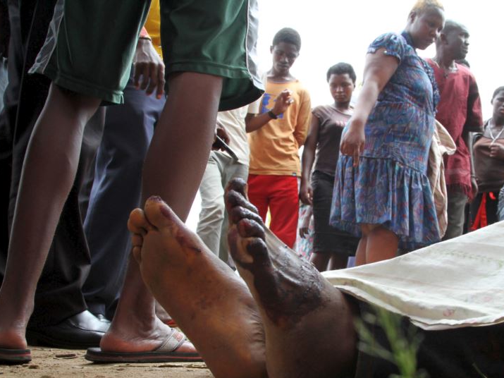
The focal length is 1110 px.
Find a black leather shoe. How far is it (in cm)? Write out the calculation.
Position in the image: (70, 332)
Edge pixels: (26, 339), (108, 326)
Span in pixels = √((108 - 26)² + (339 - 326)²) = 83 px
Physical span ≈ 25.2 cm
Distance from the camera = focal length × physical span / span in pixels = 1110 × 25.2 / 83 = 337.0 cm
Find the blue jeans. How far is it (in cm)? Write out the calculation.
Position in the image: (118, 194)
Edge pixels: (96, 313), (134, 87)
Span in pixels = √((134 - 96)² + (313 - 87)²) = 229 px
Physical span ≈ 77.5 cm
Distance from the camera = focal length × physical span / span in pixels = 1110 × 77.5 / 229 = 375.7 cm
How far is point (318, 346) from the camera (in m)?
2.473
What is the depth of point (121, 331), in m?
2.867
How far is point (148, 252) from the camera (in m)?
2.596
